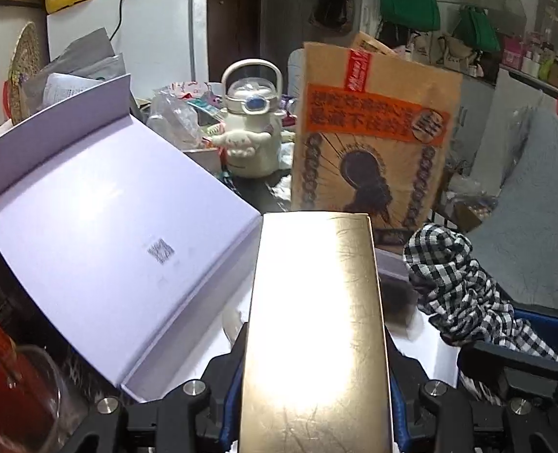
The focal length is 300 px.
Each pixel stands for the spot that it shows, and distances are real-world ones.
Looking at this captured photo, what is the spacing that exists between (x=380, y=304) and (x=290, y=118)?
65.6cm

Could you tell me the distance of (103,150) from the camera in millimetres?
277

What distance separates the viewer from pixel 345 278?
0.319 ft

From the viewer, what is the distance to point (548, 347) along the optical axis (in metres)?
0.080

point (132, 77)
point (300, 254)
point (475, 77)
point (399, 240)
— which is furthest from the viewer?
point (475, 77)

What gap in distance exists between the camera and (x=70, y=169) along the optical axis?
0.806ft

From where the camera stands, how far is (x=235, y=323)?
239 mm

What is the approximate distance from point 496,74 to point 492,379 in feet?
8.518

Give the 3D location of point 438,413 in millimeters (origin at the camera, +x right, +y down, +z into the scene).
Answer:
(40, 48, 58)

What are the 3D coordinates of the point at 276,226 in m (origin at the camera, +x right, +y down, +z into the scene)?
(-0.001, 0.000, 0.115)

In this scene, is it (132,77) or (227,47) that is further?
(227,47)

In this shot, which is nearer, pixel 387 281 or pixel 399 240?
pixel 387 281

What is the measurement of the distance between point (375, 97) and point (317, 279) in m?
0.203

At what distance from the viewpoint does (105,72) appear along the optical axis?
39.7cm

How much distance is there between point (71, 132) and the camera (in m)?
0.256

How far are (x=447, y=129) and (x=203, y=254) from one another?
0.843 ft

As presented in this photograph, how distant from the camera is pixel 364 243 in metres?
0.107

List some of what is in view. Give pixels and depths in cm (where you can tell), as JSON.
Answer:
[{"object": "cream bottle", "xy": [251, 119], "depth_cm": 42.6}, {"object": "clip", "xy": [453, 275], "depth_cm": 9.8}, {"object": "long gold box", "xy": [313, 265], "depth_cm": 10.2}, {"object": "open white gift box", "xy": [429, 361]}]
